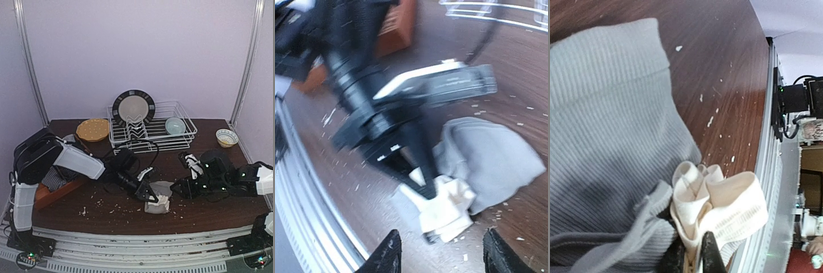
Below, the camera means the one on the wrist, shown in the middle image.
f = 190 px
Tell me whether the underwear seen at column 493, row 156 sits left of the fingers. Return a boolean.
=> false
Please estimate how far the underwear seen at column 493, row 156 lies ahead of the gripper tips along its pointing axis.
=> ~11.8 cm
